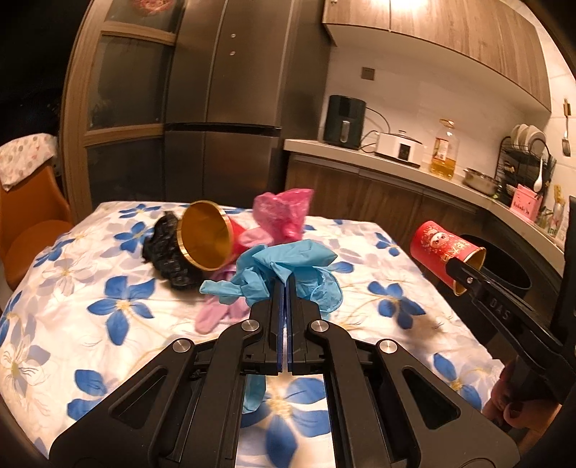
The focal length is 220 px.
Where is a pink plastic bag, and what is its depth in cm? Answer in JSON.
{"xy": [280, 215], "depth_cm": 33.0}
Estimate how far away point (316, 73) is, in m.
1.009
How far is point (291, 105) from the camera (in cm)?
86.7
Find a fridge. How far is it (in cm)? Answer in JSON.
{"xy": [247, 81], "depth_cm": 75.1}
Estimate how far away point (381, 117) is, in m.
1.164
